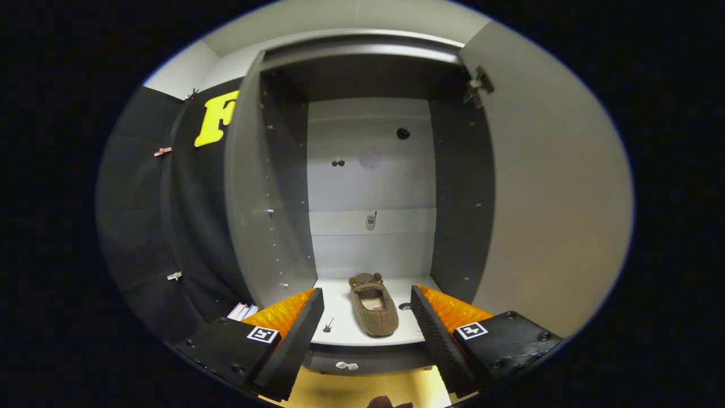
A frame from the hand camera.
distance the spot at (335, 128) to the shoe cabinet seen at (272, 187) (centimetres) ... 28
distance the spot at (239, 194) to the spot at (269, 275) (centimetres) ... 15
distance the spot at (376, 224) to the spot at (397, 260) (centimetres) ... 14
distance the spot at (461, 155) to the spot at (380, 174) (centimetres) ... 22
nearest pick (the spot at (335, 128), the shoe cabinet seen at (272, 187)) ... shoe cabinet seen at (272, 187)
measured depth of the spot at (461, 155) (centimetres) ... 32
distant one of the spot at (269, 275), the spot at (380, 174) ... spot at (380, 174)
